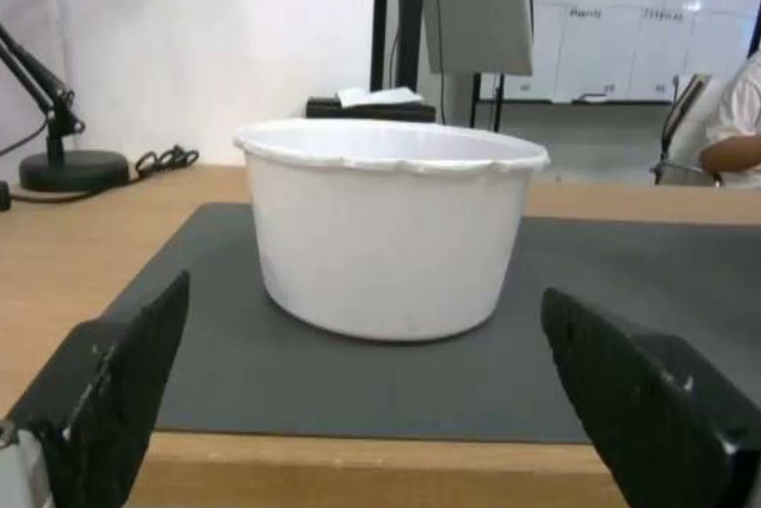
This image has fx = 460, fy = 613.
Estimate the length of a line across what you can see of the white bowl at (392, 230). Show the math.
Physical span: about 18.1 cm
Opposite edges: (255, 224), (514, 237)
Span in pixels = sqrt((514 - 255)^2 + (237 - 224)^2) = 259 px
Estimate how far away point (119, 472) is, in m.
0.092
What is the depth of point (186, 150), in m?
0.842
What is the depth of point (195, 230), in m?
0.511
